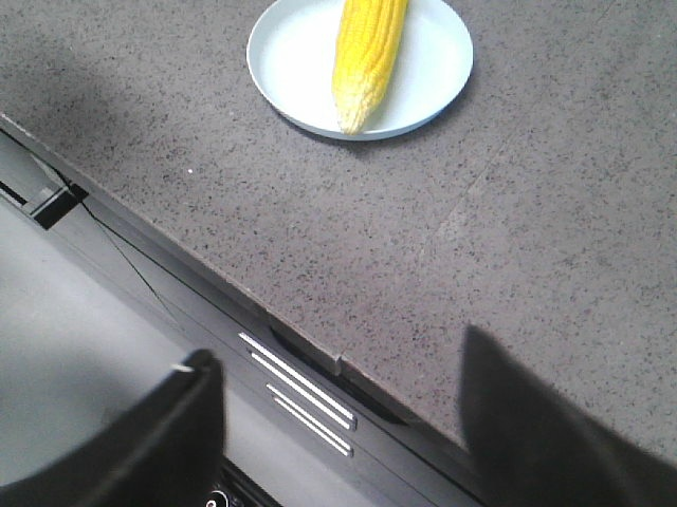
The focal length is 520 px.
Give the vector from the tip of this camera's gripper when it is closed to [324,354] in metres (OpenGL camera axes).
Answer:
(-0.010, -0.039, -0.210)

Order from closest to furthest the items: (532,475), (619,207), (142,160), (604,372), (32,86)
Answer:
(532,475) → (604,372) → (619,207) → (142,160) → (32,86)

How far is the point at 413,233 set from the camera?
364 millimetres

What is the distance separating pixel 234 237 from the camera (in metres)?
0.364

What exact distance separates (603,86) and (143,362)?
106.9 cm

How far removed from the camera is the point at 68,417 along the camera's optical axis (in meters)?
1.124

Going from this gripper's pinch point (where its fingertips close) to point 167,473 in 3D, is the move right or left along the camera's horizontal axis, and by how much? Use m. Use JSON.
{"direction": "left", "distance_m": 0.029}

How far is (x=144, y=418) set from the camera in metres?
0.084

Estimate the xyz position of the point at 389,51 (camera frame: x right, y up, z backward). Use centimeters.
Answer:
(4.2, 14.5, -39.9)

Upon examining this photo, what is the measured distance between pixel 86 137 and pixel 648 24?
0.490 m

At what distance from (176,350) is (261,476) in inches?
13.30

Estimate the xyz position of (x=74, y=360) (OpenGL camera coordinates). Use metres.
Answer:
(-0.587, -0.270, -1.184)

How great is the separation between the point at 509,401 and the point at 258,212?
0.301m

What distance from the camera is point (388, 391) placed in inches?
12.26

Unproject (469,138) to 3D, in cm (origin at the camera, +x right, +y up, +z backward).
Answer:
(10.4, 7.9, -40.5)

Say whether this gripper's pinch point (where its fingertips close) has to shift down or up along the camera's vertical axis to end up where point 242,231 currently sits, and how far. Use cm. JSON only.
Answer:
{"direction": "up", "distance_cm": 3.9}

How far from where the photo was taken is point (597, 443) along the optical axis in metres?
0.074

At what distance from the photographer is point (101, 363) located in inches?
46.46

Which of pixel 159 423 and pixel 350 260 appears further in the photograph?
pixel 350 260

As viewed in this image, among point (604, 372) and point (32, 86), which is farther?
point (32, 86)

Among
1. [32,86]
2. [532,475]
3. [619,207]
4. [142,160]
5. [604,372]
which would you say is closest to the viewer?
[532,475]

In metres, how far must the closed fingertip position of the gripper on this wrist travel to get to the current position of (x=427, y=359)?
0.215

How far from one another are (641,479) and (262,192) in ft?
1.106

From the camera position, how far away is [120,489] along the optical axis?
6.6 cm

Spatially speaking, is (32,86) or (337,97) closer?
(337,97)

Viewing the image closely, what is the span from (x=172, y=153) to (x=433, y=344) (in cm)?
24.0

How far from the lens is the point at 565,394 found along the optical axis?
12.20 inches
